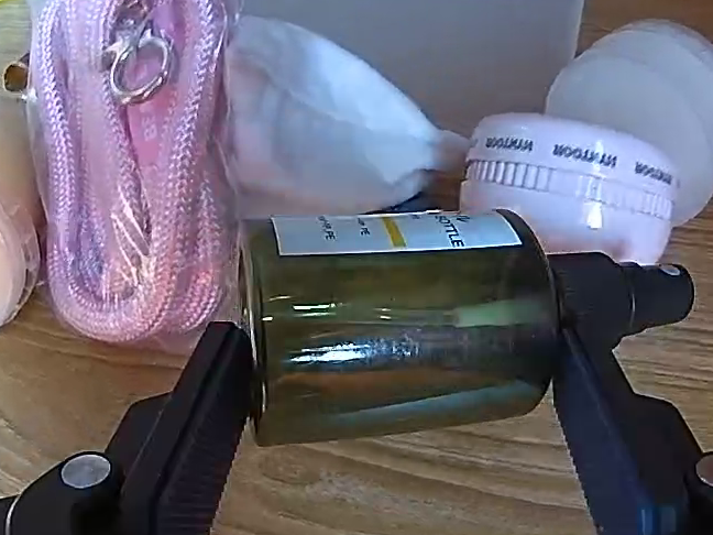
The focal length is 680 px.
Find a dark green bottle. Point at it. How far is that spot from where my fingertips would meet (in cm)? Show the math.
Where the fingertips would meet: at (403, 360), depth ~ 12.9 cm
Dark green bottle: at (398, 327), depth ~ 10.3 cm
Forward = object depth - fingertip depth = 10.3 - 12.9 = -2.6 cm
Right of the fingertips ~ -0.1 cm
Down from the fingertips ~ -1.3 cm
Total distance = sqrt(forward**2 + right**2 + down**2) = sqrt((-2.6)**2 + (-0.1)**2 + (-1.3)**2) = 2.9 cm
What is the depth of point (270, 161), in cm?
16.9
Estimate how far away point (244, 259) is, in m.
0.11
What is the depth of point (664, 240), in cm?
16.8
